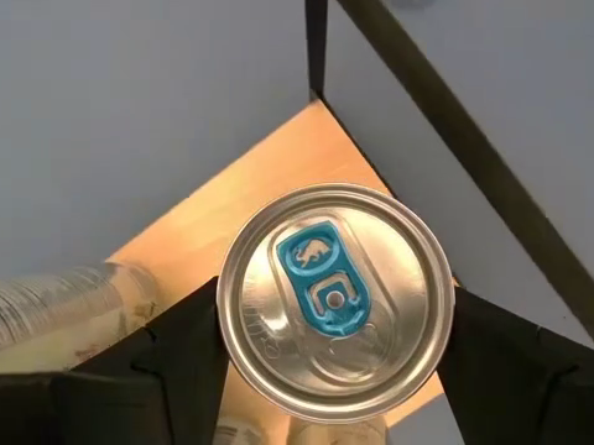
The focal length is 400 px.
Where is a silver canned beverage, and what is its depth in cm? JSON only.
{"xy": [335, 284], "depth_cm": 9.1}
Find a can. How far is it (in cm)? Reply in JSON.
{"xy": [34, 323], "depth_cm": 15.9}
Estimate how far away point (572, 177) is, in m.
0.32
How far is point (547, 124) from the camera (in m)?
0.33
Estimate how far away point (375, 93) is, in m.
0.35
